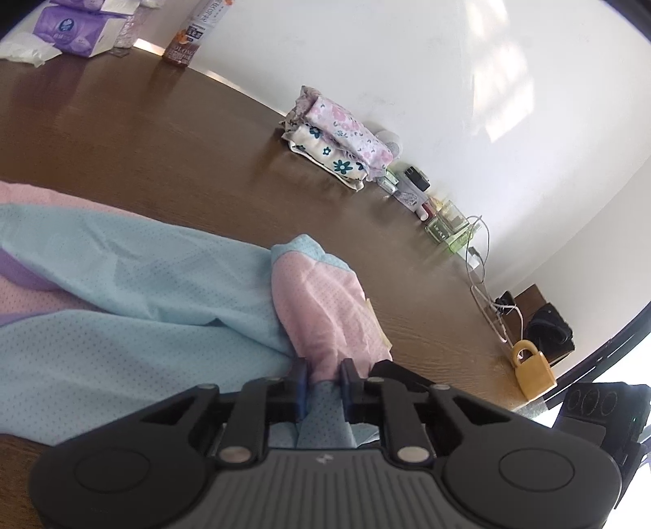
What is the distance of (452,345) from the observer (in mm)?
397

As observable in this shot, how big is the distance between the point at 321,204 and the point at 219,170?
0.153 m

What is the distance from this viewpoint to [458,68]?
568mm

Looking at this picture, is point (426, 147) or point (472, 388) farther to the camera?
point (426, 147)

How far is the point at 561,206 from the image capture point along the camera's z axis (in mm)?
1065

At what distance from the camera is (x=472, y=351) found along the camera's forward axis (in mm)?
444

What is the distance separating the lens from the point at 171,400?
0.259ft

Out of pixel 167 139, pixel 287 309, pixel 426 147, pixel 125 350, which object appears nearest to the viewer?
pixel 125 350

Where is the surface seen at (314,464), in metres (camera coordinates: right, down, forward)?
(-0.002, 0.035, 0.056)

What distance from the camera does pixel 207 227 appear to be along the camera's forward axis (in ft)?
0.690

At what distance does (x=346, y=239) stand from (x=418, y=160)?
0.589m

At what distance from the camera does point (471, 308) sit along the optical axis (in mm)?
615

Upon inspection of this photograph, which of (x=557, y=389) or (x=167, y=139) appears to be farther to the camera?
(x=557, y=389)

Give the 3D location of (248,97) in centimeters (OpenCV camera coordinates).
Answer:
(-16.2, -41.4, 52.2)

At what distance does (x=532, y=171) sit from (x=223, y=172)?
1.135 metres

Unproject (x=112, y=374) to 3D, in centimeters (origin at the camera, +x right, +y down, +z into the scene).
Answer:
(-9.2, 3.4, 10.4)

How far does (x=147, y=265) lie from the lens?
0.148 m

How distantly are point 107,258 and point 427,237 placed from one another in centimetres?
70.8

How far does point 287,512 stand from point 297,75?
723 millimetres

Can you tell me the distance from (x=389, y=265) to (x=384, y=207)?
25.6 cm

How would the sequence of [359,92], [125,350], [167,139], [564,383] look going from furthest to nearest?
1. [564,383]
2. [359,92]
3. [167,139]
4. [125,350]

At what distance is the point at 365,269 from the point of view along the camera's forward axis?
0.349 meters

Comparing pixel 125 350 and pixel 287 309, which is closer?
pixel 125 350
